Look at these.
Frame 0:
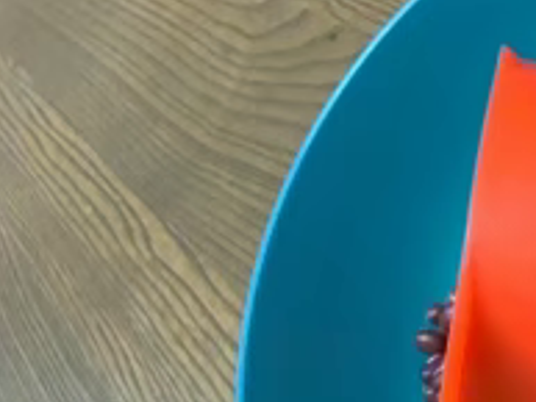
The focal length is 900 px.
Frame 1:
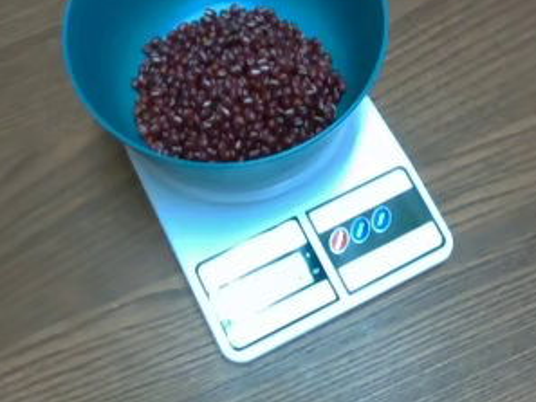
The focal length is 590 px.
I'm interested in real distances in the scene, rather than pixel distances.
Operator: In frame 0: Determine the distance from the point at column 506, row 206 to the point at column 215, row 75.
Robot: 36.6 cm
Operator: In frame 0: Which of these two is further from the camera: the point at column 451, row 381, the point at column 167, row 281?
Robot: the point at column 167, row 281
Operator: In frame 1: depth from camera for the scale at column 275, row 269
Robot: 34.3 cm
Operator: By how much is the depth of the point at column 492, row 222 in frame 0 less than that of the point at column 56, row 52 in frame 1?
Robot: 31.8 cm
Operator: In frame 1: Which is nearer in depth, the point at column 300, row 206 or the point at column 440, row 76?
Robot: the point at column 300, row 206
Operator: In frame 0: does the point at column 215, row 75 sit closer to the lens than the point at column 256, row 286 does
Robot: nope
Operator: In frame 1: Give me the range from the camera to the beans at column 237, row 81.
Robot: 34.2 cm
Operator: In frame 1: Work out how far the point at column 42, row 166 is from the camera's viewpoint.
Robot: 39.4 cm
